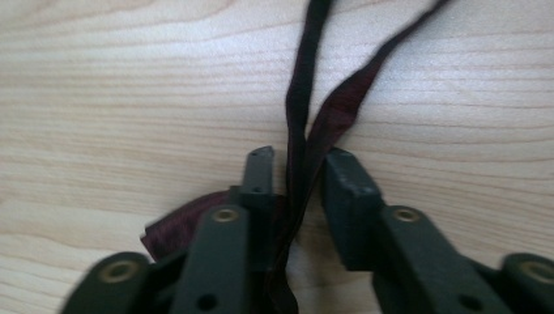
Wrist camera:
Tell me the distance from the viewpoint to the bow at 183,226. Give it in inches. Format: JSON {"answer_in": 3.9}
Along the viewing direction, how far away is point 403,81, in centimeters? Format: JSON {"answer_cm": 10.2}
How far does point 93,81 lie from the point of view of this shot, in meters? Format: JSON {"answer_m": 0.121}
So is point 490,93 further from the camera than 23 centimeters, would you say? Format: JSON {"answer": false}
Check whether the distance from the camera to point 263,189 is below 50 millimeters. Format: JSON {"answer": false}
